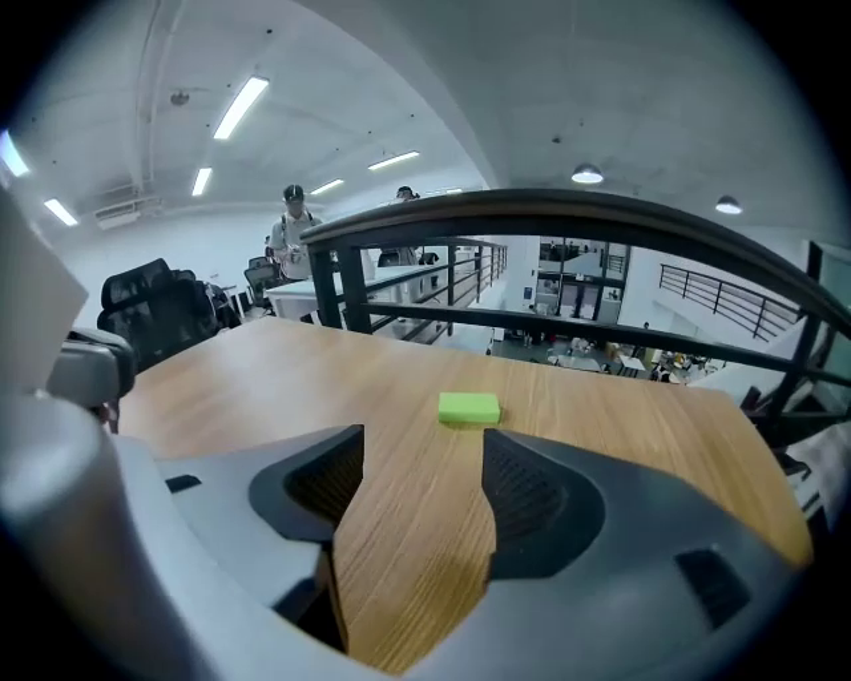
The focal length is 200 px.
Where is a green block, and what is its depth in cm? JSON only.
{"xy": [468, 408], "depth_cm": 19.6}
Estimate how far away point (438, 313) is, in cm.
46.9
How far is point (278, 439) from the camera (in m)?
0.17
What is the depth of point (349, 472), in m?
0.08
